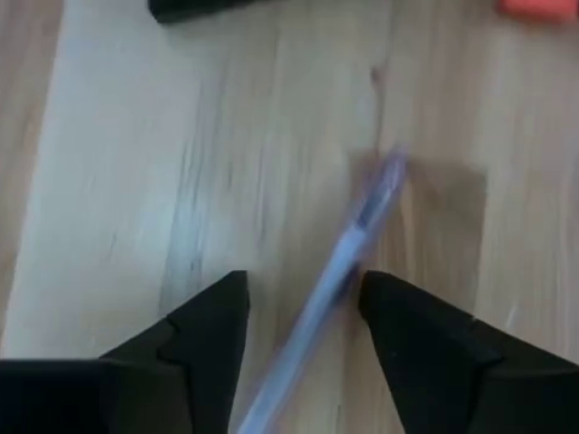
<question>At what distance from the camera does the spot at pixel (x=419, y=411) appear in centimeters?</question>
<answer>7.7 centimeters</answer>
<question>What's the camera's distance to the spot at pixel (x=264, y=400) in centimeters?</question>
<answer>9.5 centimeters</answer>
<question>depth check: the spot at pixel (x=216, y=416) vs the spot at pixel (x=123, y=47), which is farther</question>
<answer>The spot at pixel (x=123, y=47)</answer>
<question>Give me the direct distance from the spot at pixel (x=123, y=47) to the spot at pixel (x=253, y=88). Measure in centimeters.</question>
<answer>3.5 centimeters</answer>
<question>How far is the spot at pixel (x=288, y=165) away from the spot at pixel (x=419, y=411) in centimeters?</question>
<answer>6.1 centimeters</answer>
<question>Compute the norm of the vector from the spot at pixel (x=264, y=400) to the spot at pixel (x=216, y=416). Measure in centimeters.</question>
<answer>2.8 centimeters</answer>
